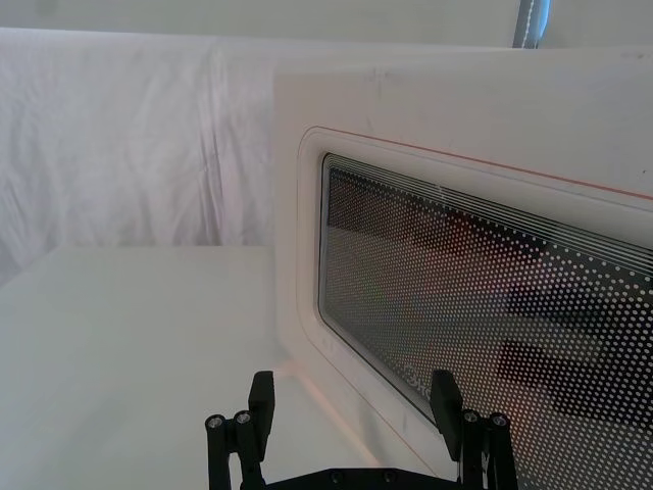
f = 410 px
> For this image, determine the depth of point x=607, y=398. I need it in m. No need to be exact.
It's 0.15 m away.
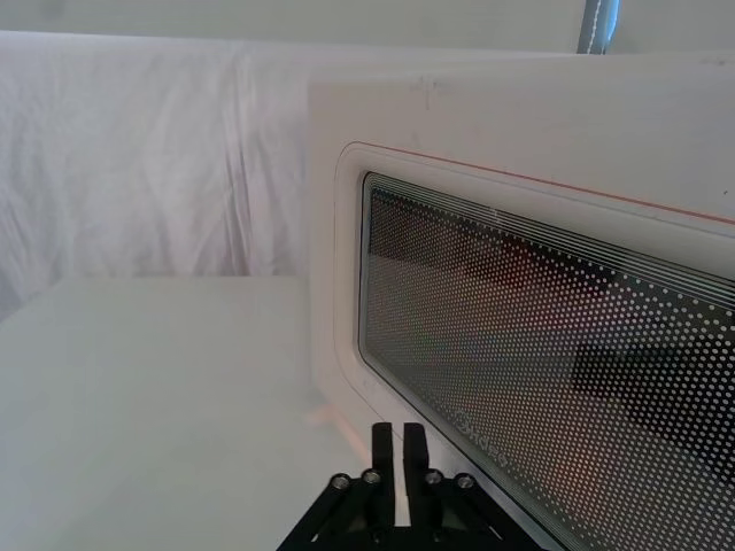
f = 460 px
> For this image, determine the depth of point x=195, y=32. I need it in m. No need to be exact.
It's 0.76 m away.
